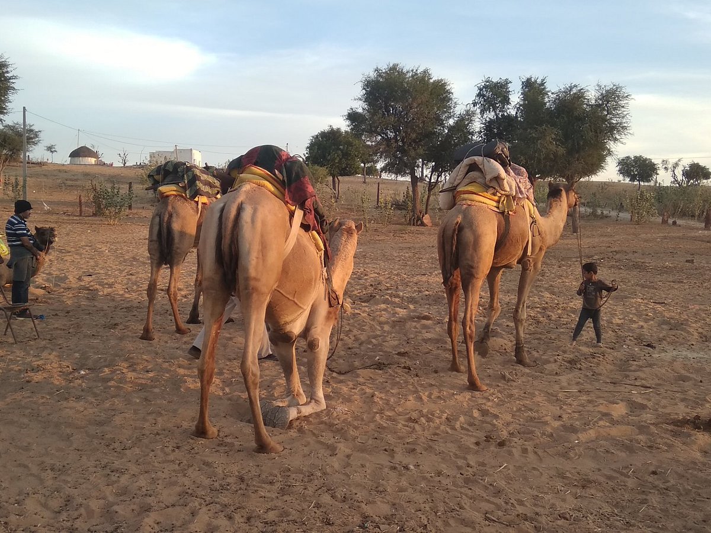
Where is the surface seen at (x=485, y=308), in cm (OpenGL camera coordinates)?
(219, -70, -926)

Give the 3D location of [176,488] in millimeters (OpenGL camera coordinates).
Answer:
(-1145, -1426, -3518)

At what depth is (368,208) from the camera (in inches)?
1077

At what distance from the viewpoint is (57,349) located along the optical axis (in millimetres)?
6504

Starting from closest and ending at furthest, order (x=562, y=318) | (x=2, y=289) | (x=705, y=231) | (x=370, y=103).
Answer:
(x=2, y=289) → (x=562, y=318) → (x=705, y=231) → (x=370, y=103)

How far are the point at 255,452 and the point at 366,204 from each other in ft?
67.5

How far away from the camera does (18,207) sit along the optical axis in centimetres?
785

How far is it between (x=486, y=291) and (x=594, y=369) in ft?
15.6

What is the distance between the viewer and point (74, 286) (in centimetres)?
999

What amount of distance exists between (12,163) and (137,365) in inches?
1978

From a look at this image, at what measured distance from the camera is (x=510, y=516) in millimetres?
3361

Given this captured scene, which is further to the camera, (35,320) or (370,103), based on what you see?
(370,103)

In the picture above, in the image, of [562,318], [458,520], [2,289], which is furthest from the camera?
[562,318]

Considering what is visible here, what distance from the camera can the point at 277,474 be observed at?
12.3 ft

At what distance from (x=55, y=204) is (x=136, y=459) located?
28.7 m

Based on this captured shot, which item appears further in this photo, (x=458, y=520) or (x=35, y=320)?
(x=35, y=320)

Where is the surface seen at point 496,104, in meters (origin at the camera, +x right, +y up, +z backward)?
(6.79, 7.82, -26.48)

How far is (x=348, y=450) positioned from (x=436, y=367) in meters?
2.59

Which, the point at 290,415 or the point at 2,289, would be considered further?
the point at 2,289

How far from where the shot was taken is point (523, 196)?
22.0 feet

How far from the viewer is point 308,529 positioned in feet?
10.3

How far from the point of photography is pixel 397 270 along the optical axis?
12938 millimetres

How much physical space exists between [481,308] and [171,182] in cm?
530
